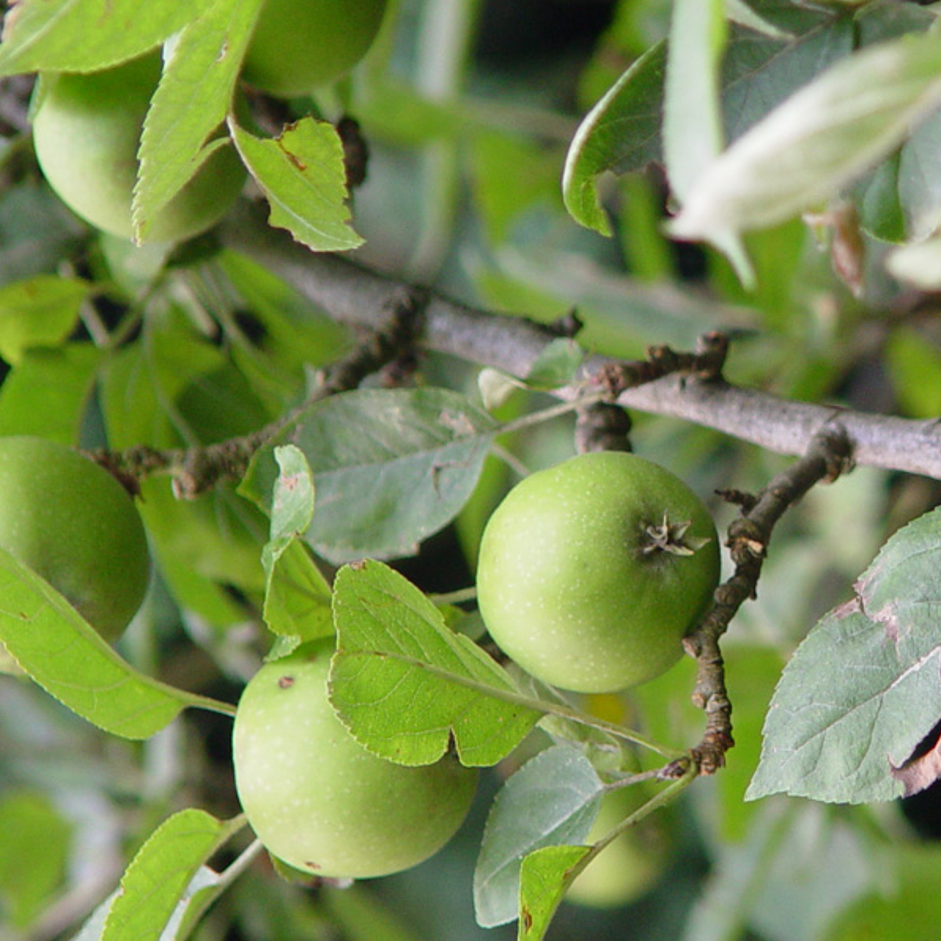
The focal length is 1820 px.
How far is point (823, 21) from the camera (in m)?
0.398
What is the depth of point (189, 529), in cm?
48.2
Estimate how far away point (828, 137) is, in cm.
26.2
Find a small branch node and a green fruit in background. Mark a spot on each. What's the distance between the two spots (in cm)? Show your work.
Small branch node: at (745, 586), depth: about 39.9 cm
Green fruit in background: at (598, 571), depth: about 38.0 cm
Gap in the image plane: about 3.1 cm
Depth gap = 39.9 - 38.0 = 1.9 cm
Total distance = sqrt(gap in the image plane^2 + depth gap^2) = sqrt(3.1^2 + 1.9^2) = 3.6 cm
